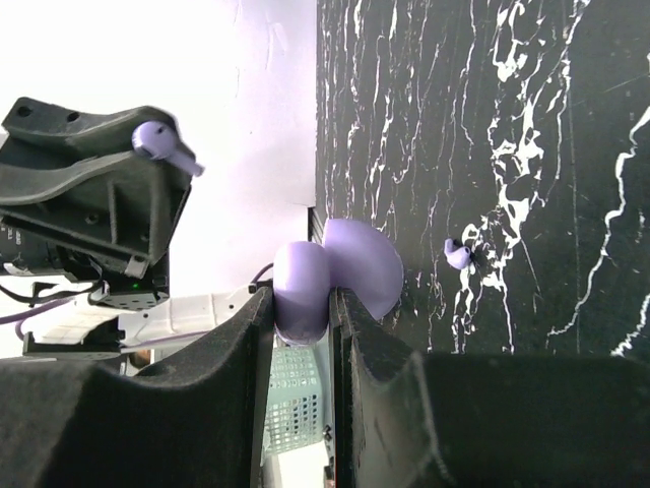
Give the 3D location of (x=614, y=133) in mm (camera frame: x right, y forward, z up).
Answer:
(122, 166, 48)

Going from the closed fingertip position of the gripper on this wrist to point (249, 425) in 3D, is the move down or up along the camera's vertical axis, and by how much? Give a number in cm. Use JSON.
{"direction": "down", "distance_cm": 2.2}

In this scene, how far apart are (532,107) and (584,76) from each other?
0.034m

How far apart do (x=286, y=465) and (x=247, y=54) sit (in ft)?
3.457

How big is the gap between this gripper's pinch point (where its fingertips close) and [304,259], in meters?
0.019

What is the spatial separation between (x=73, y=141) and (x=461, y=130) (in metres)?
0.241

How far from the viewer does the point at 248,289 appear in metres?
0.602

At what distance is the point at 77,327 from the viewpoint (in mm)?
463

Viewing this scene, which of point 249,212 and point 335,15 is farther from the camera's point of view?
point 249,212

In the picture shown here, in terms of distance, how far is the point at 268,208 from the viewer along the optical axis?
878mm

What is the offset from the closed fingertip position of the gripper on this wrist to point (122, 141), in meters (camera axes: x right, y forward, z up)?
(-0.090, 0.041, 0.068)

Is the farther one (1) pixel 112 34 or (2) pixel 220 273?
(2) pixel 220 273

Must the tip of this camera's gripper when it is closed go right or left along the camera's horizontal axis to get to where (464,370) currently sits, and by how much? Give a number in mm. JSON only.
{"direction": "right", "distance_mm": 20}

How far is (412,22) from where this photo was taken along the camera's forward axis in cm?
34.1

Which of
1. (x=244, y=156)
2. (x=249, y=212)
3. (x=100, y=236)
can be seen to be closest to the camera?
(x=100, y=236)

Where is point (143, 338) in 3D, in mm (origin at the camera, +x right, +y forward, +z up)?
(-252, 551, -125)

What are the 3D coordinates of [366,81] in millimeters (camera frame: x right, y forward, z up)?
(48, 472, 196)

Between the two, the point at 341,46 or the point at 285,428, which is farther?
the point at 285,428

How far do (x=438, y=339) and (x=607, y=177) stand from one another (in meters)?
0.204

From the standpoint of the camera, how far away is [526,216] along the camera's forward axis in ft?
0.730

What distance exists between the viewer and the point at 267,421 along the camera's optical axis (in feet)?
3.009

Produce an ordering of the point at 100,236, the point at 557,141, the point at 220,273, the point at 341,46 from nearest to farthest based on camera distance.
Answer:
the point at 557,141 → the point at 100,236 → the point at 341,46 → the point at 220,273

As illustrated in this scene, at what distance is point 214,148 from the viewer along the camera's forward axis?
2.611 feet

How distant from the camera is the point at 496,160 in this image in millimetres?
245

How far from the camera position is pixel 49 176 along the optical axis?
0.653ft

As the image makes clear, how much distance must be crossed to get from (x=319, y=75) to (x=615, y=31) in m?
0.617

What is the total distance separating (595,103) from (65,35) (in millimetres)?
796
